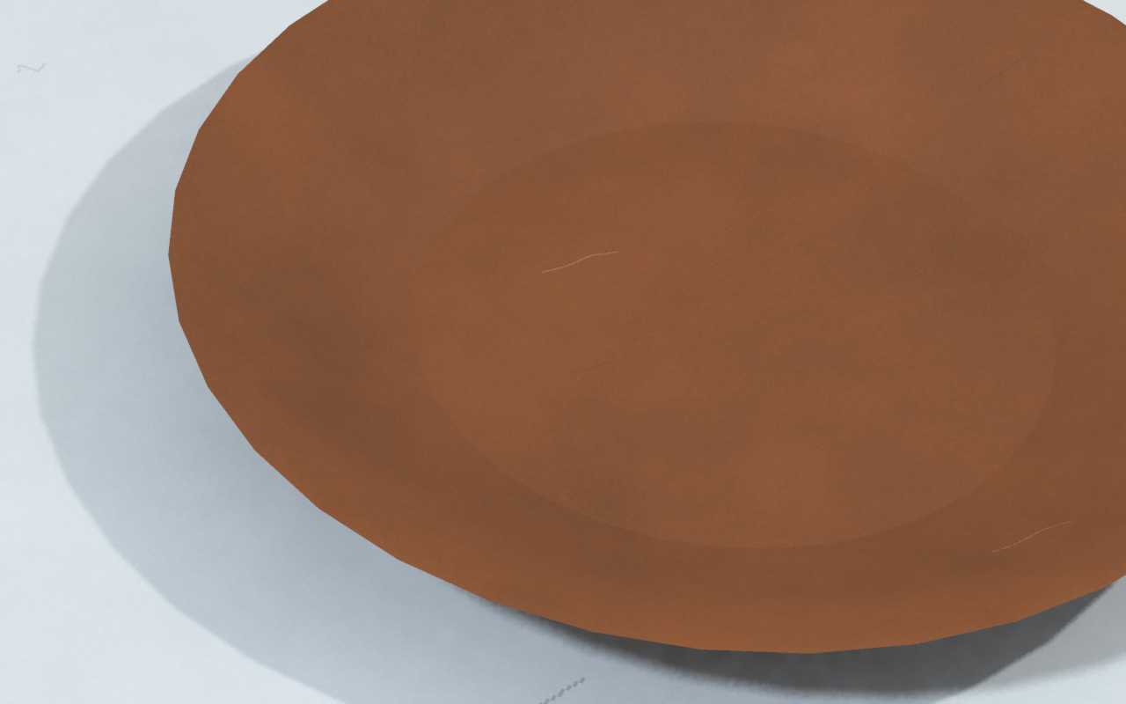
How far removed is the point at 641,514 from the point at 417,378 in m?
0.053

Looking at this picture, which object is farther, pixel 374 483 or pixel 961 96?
pixel 961 96

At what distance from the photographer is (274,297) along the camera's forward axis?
0.864 metres

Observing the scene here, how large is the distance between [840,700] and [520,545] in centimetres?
6.2

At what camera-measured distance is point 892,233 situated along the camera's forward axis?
0.904m

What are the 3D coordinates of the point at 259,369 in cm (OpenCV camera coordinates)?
(-5.5, 0.3, 84.4)

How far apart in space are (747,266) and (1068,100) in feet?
0.249

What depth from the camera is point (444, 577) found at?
80.0 cm

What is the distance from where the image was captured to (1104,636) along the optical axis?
0.830 m

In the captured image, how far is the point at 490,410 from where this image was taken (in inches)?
33.88

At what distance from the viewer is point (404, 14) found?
92.2cm

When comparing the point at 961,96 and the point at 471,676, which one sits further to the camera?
the point at 961,96

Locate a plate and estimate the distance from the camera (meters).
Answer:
[684,304], 0.885 meters

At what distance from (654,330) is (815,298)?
3.3 cm

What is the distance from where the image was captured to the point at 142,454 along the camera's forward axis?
0.853 meters

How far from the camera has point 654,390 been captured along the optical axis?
0.867 m

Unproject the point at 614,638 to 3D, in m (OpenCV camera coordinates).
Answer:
(0.009, 0.050, 0.824)

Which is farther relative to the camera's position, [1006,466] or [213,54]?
[213,54]
